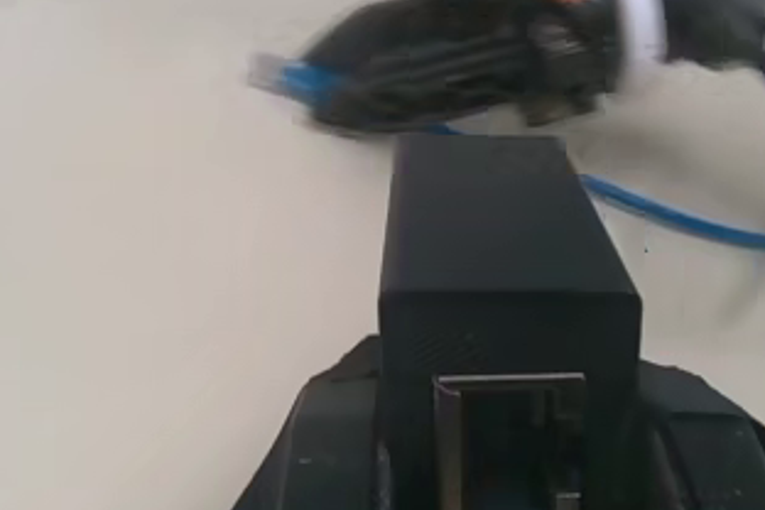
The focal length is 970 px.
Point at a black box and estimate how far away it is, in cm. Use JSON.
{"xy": [506, 442], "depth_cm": 7.3}
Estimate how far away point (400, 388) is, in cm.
7.3
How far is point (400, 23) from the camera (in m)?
0.331
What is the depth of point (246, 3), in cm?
39.3
